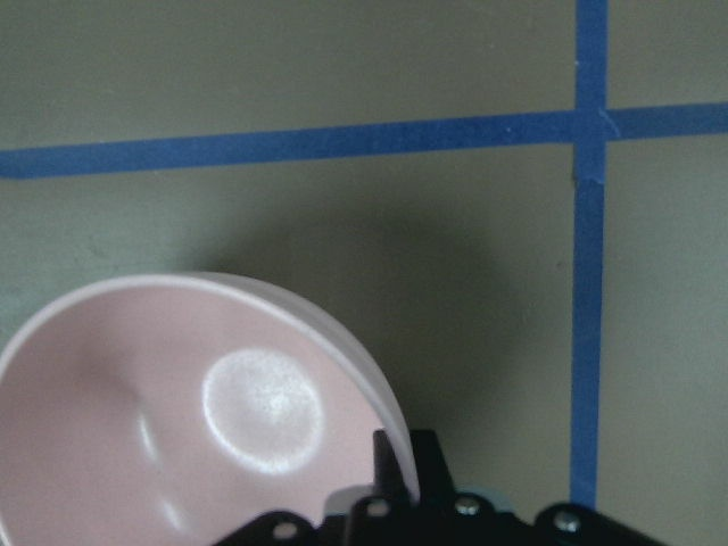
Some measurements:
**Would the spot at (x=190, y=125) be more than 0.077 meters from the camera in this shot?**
Yes.

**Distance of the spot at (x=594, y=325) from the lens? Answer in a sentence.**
The spot at (x=594, y=325) has a depth from the camera of 0.183 meters.

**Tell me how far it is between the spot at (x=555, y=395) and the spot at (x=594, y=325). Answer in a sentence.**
The real-world distance between the spot at (x=555, y=395) and the spot at (x=594, y=325) is approximately 0.028 meters.

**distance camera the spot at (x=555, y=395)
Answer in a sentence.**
Measured from the camera, the spot at (x=555, y=395) is 0.188 meters away.

